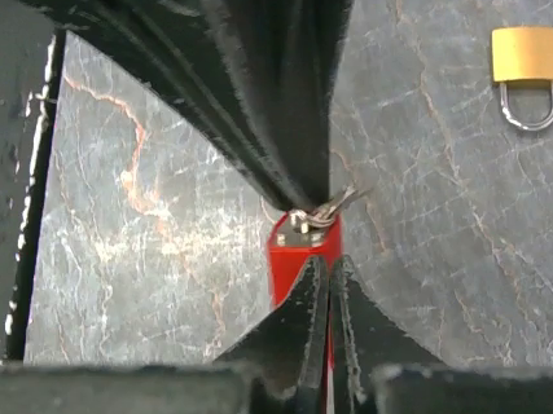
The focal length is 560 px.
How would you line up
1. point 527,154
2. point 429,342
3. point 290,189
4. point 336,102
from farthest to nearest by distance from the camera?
point 336,102 > point 527,154 > point 429,342 > point 290,189

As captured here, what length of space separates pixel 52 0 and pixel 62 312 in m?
0.20

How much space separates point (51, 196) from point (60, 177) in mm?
10

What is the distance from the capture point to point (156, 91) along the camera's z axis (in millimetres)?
129

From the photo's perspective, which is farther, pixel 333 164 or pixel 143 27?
pixel 333 164

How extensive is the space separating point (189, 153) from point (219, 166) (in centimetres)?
1.8

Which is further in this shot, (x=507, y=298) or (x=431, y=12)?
(x=431, y=12)

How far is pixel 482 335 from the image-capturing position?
9.68 inches

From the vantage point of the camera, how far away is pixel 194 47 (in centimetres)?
11.1

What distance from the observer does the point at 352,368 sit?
7.7 centimetres

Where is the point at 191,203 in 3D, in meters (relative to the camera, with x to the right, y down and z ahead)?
(-0.042, -0.002, 0.289)

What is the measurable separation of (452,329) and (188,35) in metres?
0.19

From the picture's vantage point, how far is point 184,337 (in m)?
0.27

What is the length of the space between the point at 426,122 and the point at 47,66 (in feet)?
0.70

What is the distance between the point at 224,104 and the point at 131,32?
0.079ft

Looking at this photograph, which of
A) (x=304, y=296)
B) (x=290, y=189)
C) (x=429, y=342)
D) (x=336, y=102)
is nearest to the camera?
(x=304, y=296)

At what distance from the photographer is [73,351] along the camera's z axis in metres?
0.27

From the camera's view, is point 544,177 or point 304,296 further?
point 544,177

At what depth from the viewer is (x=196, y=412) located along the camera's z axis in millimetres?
33

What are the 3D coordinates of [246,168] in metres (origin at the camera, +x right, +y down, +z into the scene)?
(-0.007, -0.010, 0.146)

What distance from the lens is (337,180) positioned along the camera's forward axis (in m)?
0.28

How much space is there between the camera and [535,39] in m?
0.28

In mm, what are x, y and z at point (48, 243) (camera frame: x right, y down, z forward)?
(-113, 18, 294)
